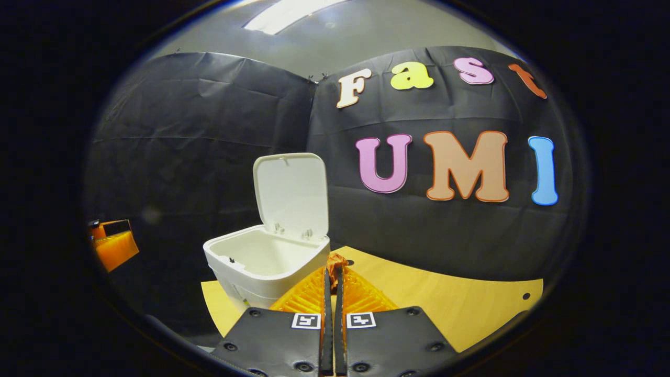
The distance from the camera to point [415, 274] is five hundred fifty-three millimetres.
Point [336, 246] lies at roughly nine hundred eighty-eight millimetres from the camera.
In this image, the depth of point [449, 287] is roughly four hundred twenty-three millimetres.
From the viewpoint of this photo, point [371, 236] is eight hundred twenty-two millimetres away.
